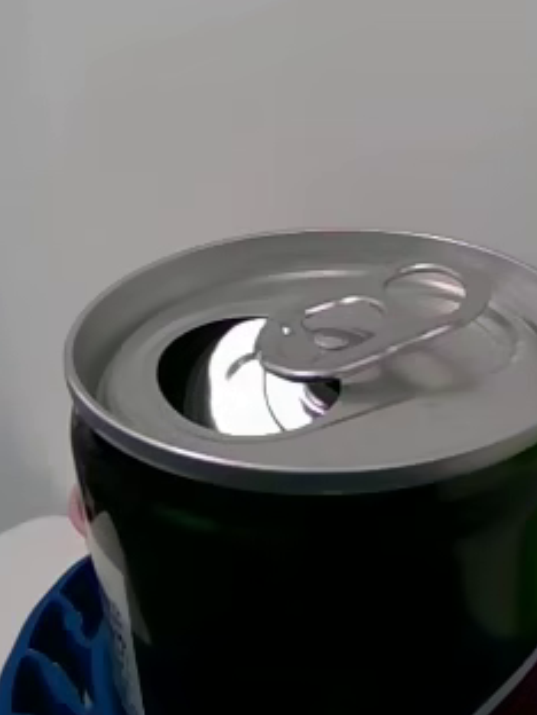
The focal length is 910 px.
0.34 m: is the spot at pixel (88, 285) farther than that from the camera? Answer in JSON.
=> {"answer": true}
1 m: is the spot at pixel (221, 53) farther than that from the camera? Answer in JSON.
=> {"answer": false}
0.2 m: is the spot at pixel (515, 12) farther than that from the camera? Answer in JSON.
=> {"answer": true}
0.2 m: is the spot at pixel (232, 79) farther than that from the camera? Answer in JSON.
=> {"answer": true}
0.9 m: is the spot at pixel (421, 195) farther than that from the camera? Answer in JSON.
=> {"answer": false}
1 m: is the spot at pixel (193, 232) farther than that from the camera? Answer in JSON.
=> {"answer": false}
